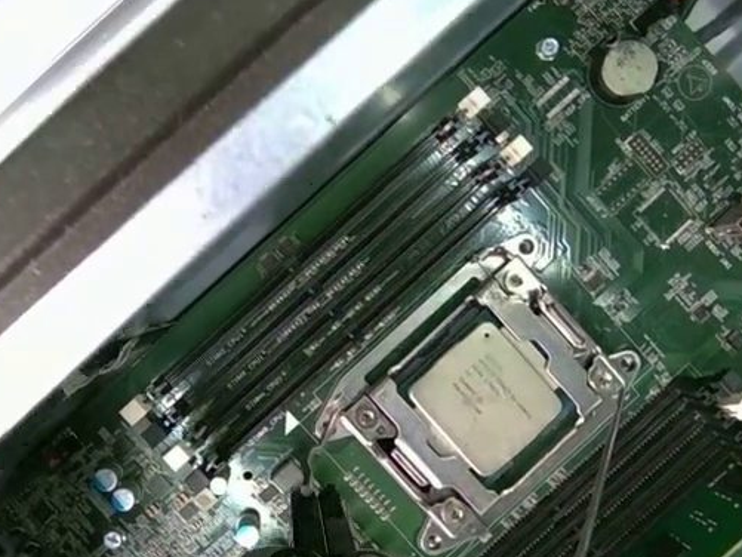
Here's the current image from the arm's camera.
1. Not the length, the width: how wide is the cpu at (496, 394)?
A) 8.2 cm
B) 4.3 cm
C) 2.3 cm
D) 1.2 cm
B
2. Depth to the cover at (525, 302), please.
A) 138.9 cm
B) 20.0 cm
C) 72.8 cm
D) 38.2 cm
B
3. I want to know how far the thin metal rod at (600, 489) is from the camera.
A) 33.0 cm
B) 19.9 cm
B
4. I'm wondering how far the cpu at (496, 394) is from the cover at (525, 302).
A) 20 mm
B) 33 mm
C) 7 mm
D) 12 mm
B
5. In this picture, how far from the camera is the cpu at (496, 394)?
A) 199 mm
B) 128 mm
A
